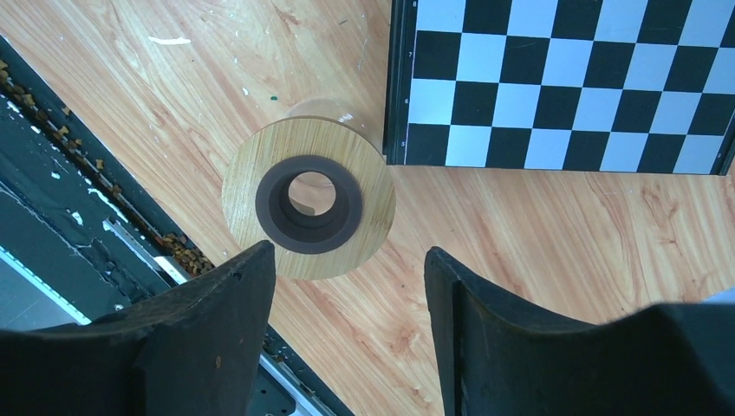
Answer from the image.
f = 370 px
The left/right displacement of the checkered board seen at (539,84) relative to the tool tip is 14.9 centimeters right.
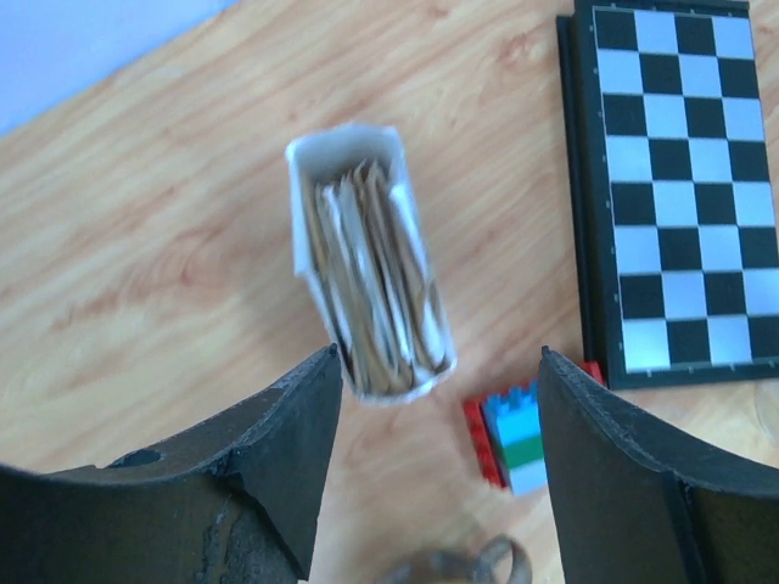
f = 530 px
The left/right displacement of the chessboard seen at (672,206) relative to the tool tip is 17.7 centimeters right.
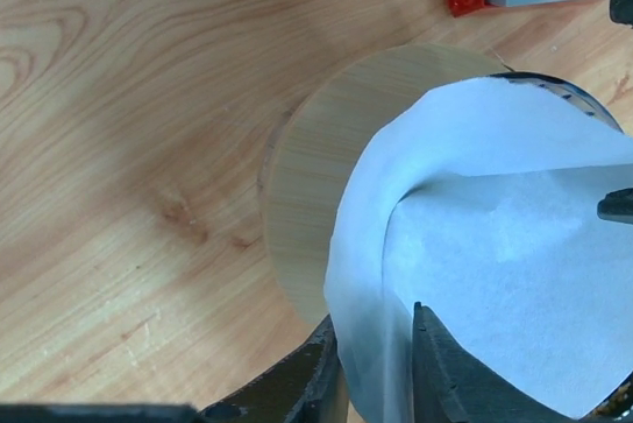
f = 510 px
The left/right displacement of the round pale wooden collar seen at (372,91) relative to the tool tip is 0.4 centimeters left.
